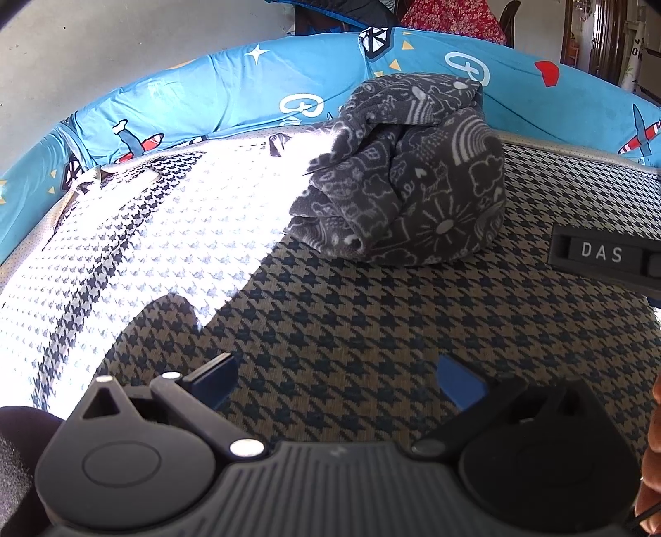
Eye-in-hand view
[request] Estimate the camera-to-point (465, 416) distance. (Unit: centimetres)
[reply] ~7.0 centimeters.
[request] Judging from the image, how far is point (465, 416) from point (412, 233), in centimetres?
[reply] ~20.0 centimeters.
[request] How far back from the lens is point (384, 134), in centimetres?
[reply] ~27.9 centimeters.
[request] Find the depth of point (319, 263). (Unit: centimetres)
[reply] ~30.7 centimeters.
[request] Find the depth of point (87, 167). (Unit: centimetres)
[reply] ~51.4 centimeters.
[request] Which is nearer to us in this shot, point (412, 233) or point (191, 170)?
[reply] Point (412, 233).
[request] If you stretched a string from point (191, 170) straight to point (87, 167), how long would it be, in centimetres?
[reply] ~37.4 centimeters.
